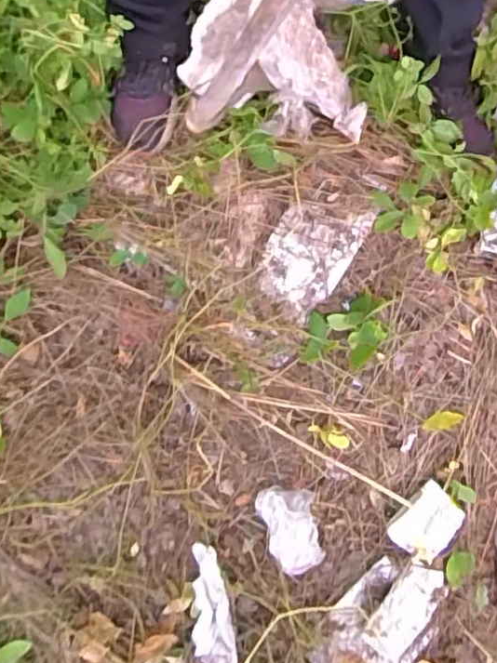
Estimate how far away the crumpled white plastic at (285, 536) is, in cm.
86.0
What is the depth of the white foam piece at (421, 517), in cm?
87.0
